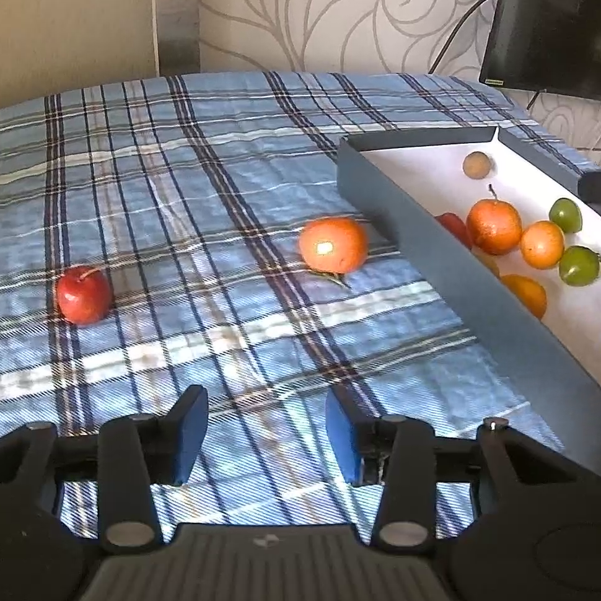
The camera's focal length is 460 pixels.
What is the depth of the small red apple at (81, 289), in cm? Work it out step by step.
Physical size ~ 3.1 cm
Edges: (74, 266), (93, 323)
Size in the image = sqrt((93 - 74)**2 + (323 - 266)**2) = 60 px
Depth = focal length * physical size / size in the image = 460 * 3.1 / 60 = 23.8 cm
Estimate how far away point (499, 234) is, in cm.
26.9
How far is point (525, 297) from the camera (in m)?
0.218
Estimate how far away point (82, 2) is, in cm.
43.0
